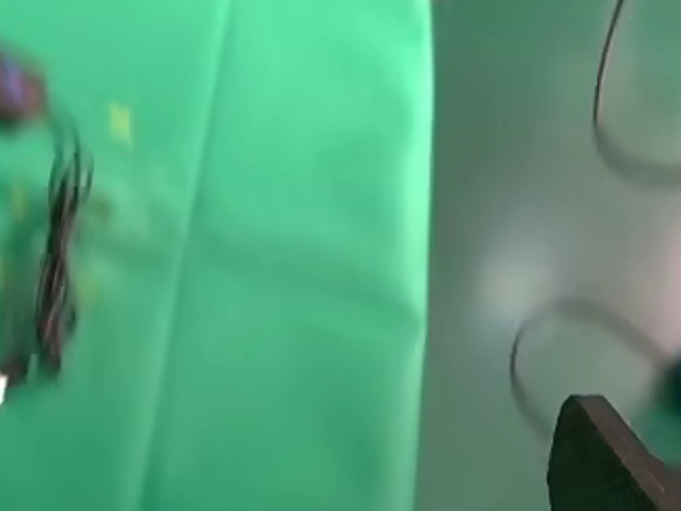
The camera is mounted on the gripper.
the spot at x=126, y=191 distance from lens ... 58.5 centimetres
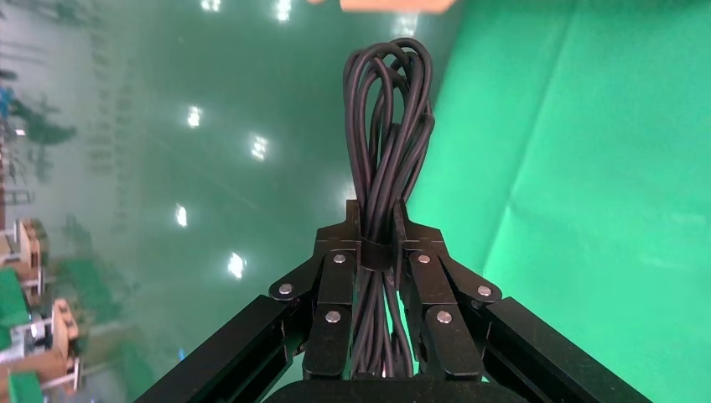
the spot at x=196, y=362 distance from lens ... 8.1 centimetres
